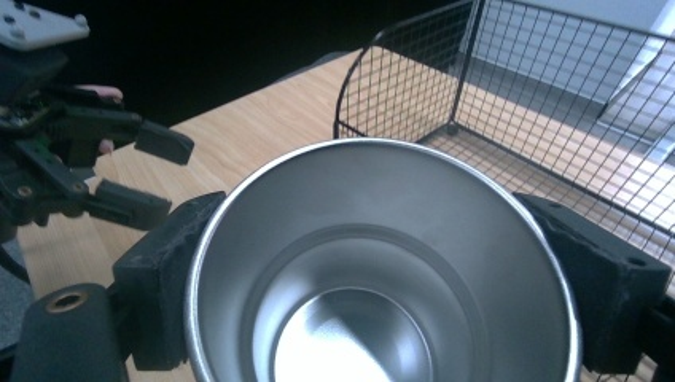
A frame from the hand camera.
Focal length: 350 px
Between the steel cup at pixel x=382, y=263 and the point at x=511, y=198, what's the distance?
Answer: 0.039 m
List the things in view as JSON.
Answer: ["metal cup", "black gripper fingers", "second robot gripper", "black wire basket", "wooden table"]
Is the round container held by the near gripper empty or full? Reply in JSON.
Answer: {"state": "empty"}
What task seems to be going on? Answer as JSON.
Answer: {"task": "a robot gripper is holding a metal cup over a table, near a wire basket"}
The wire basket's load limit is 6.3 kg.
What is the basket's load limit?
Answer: The wire basket's load limit is 6.3 kg.
